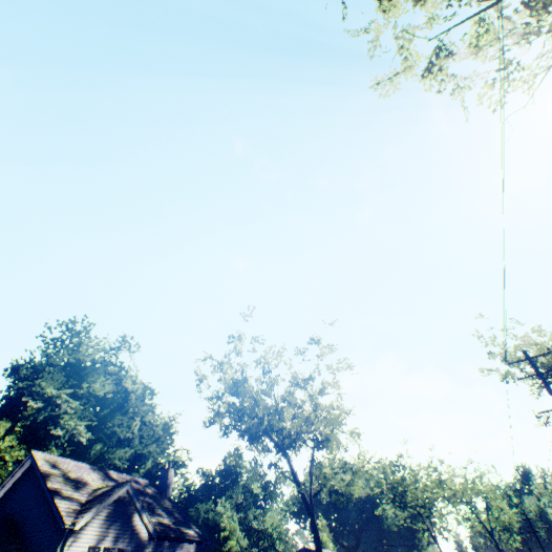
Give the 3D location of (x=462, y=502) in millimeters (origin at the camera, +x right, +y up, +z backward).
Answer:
(43460, -53279, -79653)

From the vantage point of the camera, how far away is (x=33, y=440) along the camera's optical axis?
37.5 metres

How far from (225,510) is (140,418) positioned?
97.9 ft

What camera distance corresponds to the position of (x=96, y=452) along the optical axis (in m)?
48.1

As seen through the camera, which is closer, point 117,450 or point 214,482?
point 117,450

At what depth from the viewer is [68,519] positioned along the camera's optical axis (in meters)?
16.1

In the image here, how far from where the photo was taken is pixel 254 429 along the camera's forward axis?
25.5m

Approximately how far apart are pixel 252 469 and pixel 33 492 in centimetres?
6975

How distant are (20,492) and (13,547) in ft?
11.6

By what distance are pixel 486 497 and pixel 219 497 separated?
60094 millimetres

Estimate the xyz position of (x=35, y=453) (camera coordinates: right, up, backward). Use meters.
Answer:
(-14.84, -10.99, -20.15)

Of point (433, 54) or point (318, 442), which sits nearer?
point (433, 54)

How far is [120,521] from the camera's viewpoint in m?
18.4

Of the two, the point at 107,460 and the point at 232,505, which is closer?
the point at 107,460

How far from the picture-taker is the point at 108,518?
1791cm

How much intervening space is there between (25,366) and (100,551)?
4206 cm

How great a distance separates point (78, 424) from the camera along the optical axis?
4192 centimetres

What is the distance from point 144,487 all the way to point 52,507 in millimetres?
9399

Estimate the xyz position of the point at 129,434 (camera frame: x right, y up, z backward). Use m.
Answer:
(-22.99, -24.98, -51.67)

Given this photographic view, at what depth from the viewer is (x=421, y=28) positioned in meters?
12.0

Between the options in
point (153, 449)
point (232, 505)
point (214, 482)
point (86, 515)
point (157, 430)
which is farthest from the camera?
point (214, 482)

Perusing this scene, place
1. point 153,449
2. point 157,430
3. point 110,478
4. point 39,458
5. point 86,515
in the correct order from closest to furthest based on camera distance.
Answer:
1. point 86,515
2. point 39,458
3. point 110,478
4. point 153,449
5. point 157,430

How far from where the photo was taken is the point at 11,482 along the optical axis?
20042 millimetres
